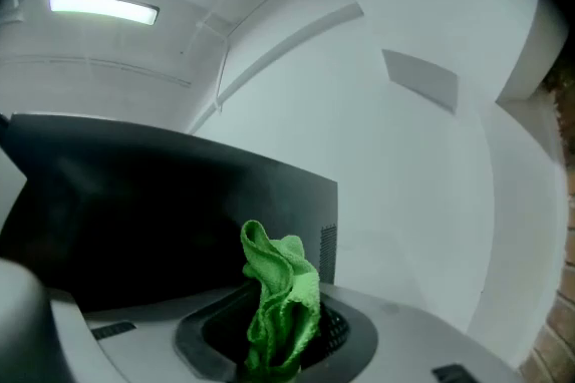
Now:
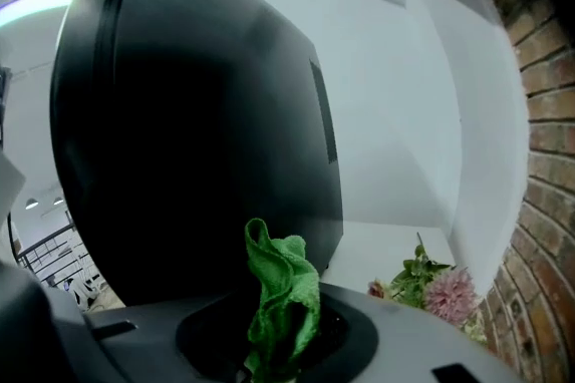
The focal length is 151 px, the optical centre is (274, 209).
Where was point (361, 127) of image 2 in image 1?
[373, 254]
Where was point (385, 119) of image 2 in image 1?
[402, 252]
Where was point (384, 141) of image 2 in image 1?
[394, 275]
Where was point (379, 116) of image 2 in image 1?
[396, 247]
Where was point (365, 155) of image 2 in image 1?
[370, 284]
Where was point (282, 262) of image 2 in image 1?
on the gripper
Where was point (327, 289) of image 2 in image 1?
on the gripper
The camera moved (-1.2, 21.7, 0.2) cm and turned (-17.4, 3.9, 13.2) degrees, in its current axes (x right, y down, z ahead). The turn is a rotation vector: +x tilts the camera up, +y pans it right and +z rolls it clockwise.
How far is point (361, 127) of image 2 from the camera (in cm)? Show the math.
Same point in image 1: (373, 254)
Lens distortion: too large to triangulate
Depth by eye ~ 43.9 cm
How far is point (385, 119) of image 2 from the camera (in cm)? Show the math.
Same point in image 1: (402, 252)
Lens distortion: too large to triangulate
Depth by eye ~ 38.1 cm
